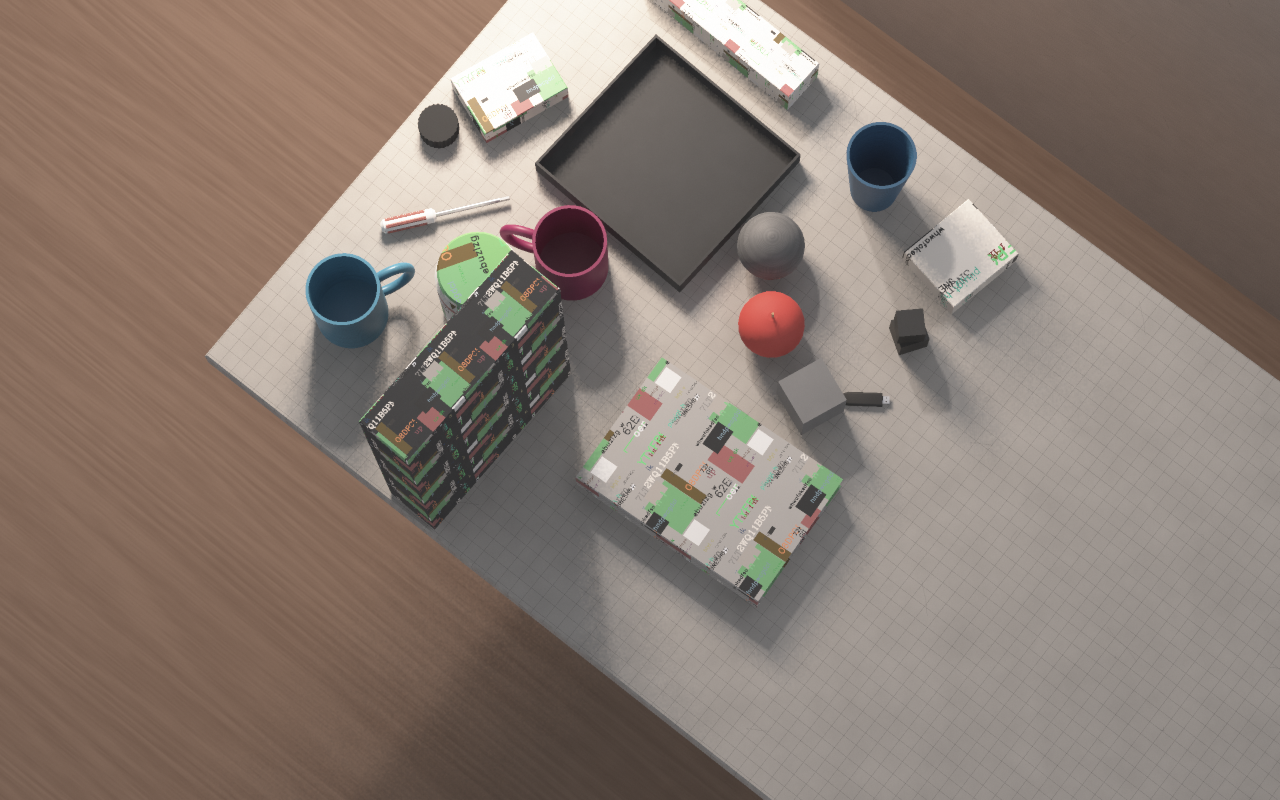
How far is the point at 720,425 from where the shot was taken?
2776 millimetres

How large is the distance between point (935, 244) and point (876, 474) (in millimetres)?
235

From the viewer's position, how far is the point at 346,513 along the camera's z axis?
3420 millimetres

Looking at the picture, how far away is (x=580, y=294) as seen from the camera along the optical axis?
2.823 metres

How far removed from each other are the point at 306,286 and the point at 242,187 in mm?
795

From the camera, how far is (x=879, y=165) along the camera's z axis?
2.859 metres

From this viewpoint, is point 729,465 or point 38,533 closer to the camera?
point 729,465

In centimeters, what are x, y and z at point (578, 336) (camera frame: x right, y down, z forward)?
(-6.1, -6.3, 283.2)

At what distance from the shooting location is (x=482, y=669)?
3.374m

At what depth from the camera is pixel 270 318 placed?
9.314ft

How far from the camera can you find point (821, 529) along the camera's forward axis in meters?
2.784

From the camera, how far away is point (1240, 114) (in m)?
3.051

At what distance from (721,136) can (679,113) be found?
0.160ft

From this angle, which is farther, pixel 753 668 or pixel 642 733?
pixel 642 733

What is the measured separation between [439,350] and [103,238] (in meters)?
1.110

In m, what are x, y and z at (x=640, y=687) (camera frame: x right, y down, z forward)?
(0.000, 0.275, 2.749)

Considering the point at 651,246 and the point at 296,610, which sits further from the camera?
the point at 296,610
